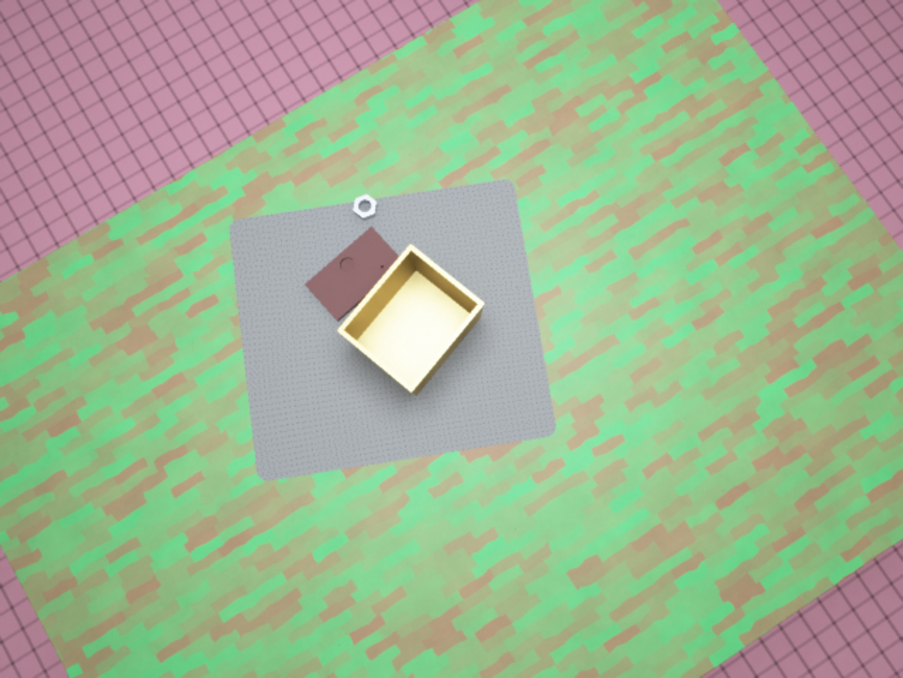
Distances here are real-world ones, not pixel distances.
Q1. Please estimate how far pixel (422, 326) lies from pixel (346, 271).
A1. roughly 0.14 meters

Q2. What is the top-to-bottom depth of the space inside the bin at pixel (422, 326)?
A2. roughly 0.12 meters

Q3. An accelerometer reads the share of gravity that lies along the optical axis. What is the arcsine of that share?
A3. roughly 83 deg

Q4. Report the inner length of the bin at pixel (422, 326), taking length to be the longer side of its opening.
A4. roughly 0.14 meters

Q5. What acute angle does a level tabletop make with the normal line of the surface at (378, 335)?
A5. roughly 90 deg

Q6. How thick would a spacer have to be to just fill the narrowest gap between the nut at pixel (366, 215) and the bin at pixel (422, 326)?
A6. roughly 0.10 meters

